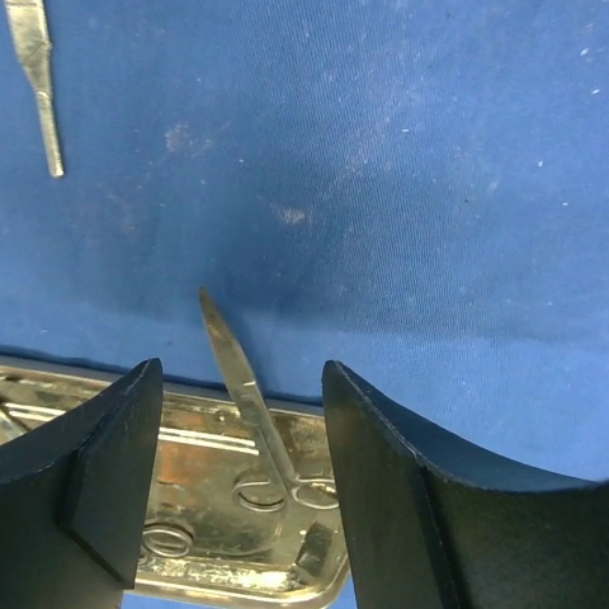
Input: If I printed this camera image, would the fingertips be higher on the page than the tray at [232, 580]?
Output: yes
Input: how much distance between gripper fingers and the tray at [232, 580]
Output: 18cm
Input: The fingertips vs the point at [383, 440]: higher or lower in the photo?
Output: higher
